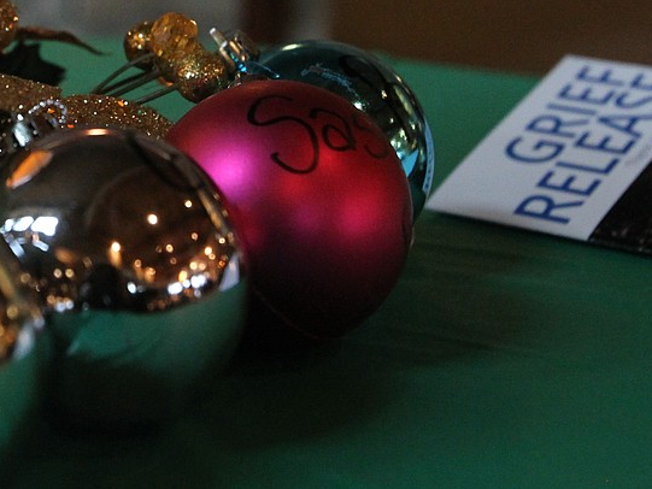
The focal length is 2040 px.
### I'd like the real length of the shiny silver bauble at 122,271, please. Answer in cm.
Taking its longest dimension, the shiny silver bauble at 122,271 measures about 6.4 centimetres.

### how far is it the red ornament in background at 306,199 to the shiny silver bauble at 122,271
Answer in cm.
From the red ornament in background at 306,199 to the shiny silver bauble at 122,271 it is 6.5 centimetres.

